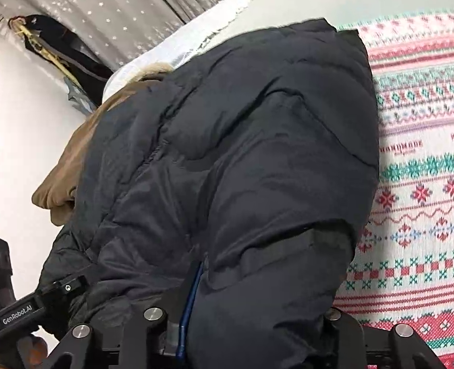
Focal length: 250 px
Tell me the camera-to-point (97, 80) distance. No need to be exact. ~171 cm.
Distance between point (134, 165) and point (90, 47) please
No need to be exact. ~207 cm.
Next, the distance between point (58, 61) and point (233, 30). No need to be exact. ~184 cm.
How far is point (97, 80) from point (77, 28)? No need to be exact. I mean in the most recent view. ~51 cm.
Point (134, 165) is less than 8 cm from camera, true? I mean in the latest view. No.
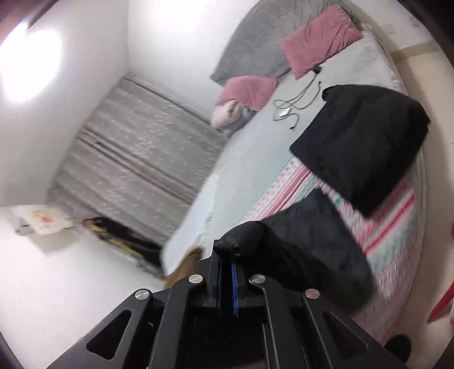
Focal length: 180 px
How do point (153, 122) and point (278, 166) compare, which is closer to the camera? Point (278, 166).
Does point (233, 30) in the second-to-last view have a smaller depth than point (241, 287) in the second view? No.
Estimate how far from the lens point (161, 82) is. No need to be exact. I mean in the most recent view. ~221 cm.
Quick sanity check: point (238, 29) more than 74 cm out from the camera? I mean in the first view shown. No.
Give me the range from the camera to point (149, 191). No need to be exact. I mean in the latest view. ~226 cm.
